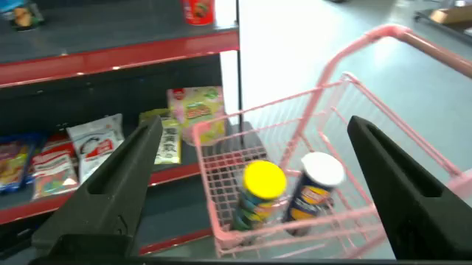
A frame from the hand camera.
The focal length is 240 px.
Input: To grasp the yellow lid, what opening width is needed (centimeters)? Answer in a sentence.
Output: It's about 7.0 centimeters across.
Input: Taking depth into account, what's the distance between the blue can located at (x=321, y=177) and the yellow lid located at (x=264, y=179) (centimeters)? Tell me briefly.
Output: About 9.7 centimeters, straight-line.
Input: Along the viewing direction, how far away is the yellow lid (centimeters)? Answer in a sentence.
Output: It's about 38.7 centimeters away.
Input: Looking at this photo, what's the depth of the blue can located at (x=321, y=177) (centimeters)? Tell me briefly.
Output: 40.0 centimeters from the camera.
